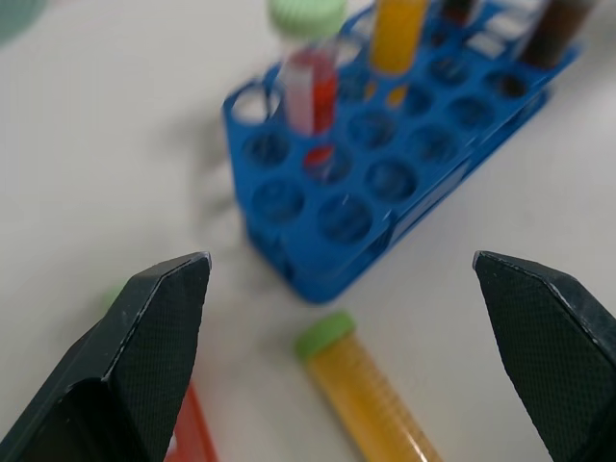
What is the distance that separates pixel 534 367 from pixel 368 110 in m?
0.181

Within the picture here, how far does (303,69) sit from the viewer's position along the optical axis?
0.180 m

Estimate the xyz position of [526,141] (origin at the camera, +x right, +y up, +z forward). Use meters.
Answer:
(0.154, 0.064, 0.263)

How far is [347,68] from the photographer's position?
244mm

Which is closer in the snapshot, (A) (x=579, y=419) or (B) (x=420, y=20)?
(A) (x=579, y=419)

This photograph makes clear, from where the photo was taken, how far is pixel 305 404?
191 mm

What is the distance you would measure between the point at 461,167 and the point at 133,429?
204mm

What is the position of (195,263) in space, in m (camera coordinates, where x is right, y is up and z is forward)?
(-0.026, -0.007, 0.090)

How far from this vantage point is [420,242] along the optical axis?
0.760 feet

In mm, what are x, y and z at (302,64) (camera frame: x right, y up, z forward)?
(-2, 79, 177)

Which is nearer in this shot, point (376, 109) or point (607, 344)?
point (607, 344)

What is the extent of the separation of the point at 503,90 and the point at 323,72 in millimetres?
126

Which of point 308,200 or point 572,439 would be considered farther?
point 308,200

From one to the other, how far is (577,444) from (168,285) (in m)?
0.080

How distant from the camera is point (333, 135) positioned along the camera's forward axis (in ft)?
0.714

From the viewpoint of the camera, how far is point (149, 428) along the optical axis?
0.215 feet

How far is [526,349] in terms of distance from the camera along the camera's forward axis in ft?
0.258

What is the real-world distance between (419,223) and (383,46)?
109mm

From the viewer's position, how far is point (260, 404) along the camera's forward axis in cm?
19.2

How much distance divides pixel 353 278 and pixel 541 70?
0.174 meters

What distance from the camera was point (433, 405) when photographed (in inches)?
7.38
